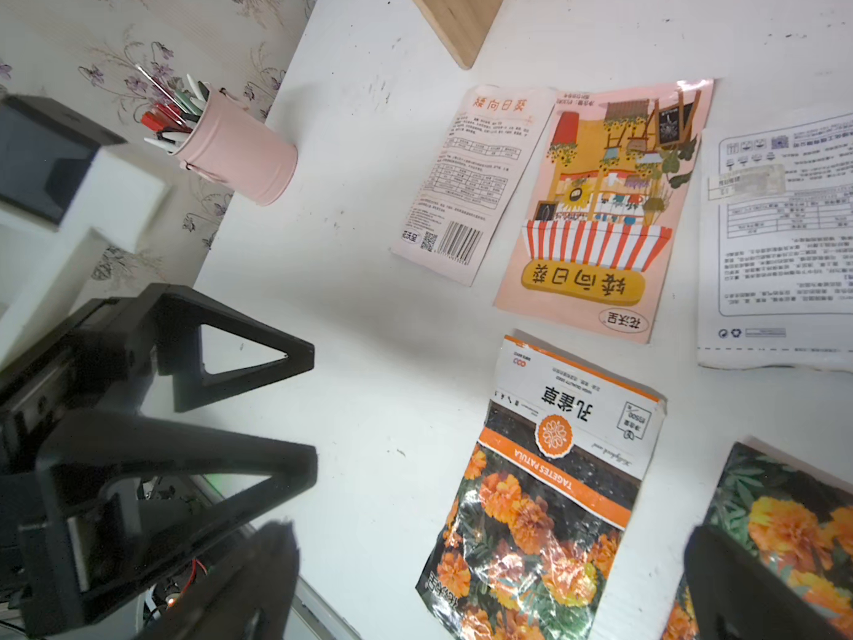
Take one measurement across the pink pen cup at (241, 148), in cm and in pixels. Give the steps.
Real size ≈ 8.5 cm
Edge pixels: (222, 184), (257, 120)
Size in pixels = √((257 − 222)² + (184 − 120)²) = 73 px
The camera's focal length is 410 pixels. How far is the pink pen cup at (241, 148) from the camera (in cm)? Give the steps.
Depth = focal length × real size ÷ size in pixels = 410 × 8.5 ÷ 73 = 47.7 cm
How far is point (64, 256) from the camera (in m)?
0.139
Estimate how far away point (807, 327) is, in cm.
20.9
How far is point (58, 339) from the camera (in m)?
0.145
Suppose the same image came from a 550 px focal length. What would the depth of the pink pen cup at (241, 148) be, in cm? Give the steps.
Depth = focal length × real size ÷ size in pixels = 550 × 8.5 ÷ 73 = 64.0 cm
